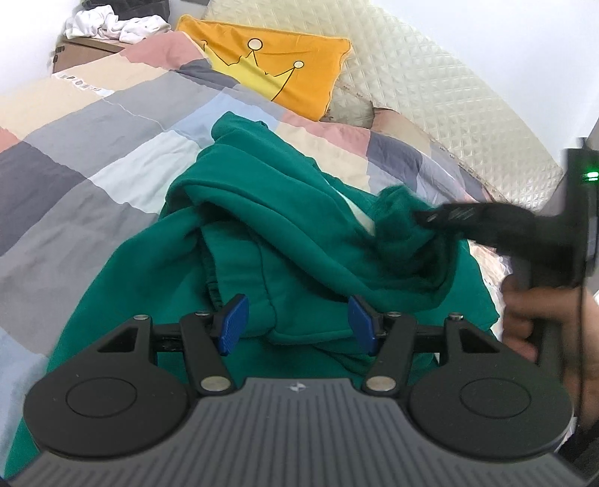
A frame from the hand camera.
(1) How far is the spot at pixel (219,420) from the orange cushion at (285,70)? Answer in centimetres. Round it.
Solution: 91 cm
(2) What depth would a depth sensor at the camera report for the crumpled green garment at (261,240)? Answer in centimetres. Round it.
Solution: 22 cm
